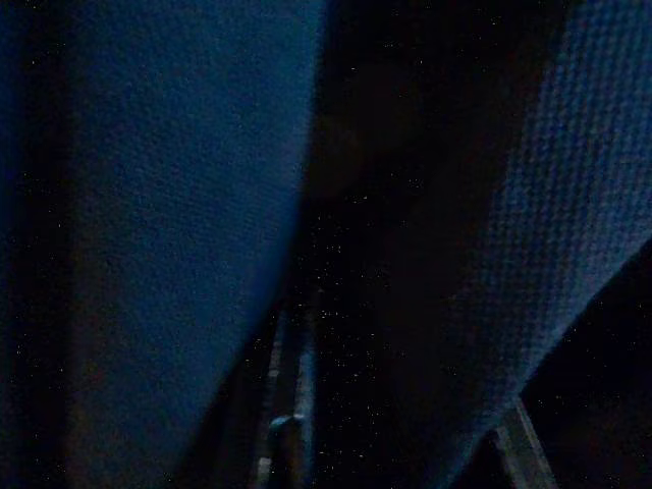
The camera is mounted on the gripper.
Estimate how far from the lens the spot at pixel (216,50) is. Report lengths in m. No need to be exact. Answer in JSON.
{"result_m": 0.06}
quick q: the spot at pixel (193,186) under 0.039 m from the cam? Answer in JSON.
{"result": false}
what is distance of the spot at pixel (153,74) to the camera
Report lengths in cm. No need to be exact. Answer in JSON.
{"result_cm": 5}
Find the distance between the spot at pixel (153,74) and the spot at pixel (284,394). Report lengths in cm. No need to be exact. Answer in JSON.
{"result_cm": 5}
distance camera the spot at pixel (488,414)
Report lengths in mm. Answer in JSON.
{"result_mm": 60}
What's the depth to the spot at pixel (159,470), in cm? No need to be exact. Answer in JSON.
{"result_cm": 7}
